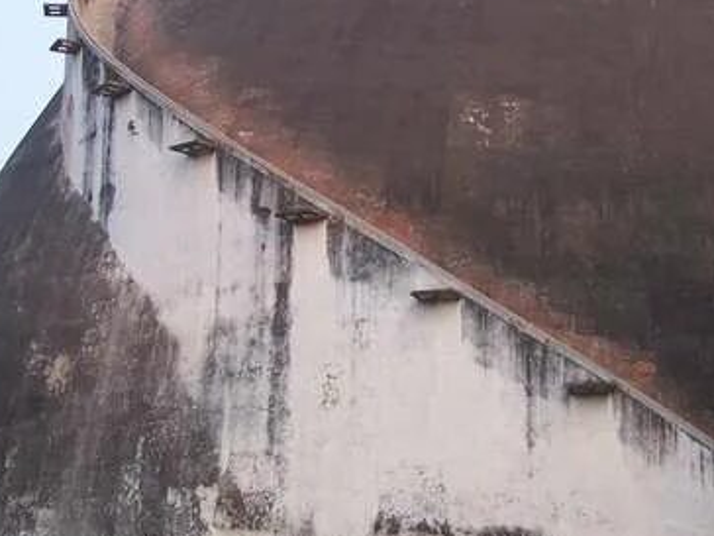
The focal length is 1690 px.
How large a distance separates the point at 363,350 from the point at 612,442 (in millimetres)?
3188

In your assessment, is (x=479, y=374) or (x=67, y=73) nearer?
(x=479, y=374)

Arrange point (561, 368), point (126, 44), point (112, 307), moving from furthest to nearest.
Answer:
1. point (126, 44)
2. point (112, 307)
3. point (561, 368)

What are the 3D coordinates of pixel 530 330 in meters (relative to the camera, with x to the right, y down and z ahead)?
(1.97, 0.71, 19.10)

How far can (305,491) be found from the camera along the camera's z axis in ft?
64.9

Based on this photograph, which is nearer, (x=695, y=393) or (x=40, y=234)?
(x=695, y=393)

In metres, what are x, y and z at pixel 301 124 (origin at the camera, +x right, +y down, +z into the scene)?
(-0.74, -1.92, 22.77)

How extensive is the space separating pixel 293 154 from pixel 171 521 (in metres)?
5.16

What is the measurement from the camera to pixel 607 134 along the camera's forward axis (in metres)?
21.8

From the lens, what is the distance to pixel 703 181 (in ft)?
70.3

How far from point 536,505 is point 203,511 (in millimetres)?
4105

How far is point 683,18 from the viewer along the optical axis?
23286 mm

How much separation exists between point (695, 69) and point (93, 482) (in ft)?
31.4

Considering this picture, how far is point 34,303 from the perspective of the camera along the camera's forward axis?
922 inches

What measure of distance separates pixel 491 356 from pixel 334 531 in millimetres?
2726

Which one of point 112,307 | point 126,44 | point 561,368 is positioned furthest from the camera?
point 126,44

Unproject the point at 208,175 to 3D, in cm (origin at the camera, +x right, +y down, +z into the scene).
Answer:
(-186, -117, 2162)

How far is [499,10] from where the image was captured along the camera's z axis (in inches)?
918

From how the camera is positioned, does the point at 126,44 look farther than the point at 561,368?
Yes

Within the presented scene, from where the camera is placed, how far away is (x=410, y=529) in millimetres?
19226

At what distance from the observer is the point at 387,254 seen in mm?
19826

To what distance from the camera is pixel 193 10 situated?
25.8 meters

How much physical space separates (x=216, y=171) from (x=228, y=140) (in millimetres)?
523
